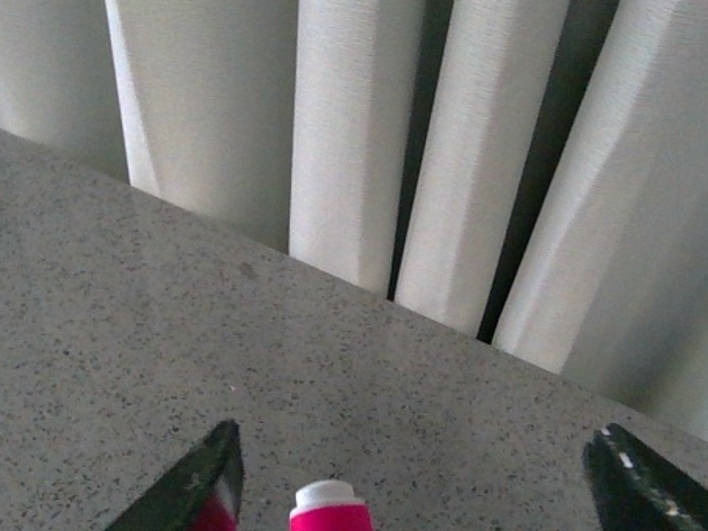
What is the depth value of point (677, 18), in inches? The depth is 8.0 inches.
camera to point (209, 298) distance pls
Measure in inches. Roughly 13.4 inches.
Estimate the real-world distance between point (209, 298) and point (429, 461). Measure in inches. 5.9 inches
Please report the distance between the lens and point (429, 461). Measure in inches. 10.5 inches, roughly.
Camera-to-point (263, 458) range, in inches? About 10.3 inches.
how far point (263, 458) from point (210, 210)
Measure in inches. I get 7.6 inches.
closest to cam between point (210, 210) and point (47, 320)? Pretty sure it's point (47, 320).
